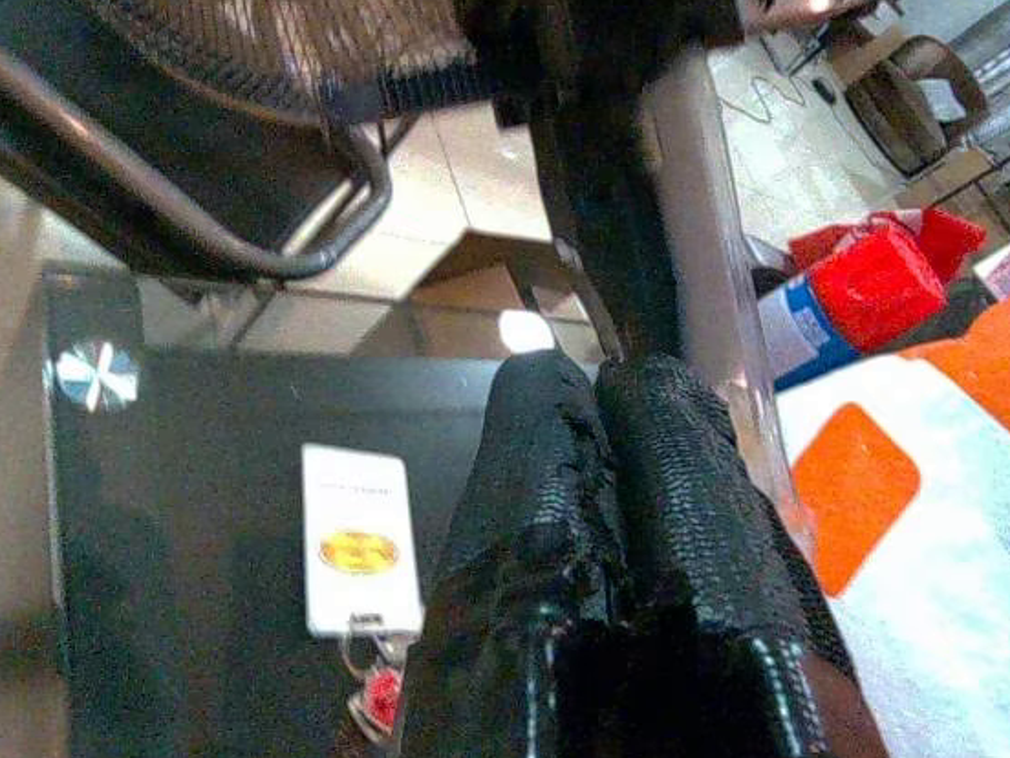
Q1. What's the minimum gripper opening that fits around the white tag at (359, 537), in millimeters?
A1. 46 millimeters

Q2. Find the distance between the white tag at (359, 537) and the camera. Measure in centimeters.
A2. 30.9 centimeters

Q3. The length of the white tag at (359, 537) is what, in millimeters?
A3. 79 millimeters

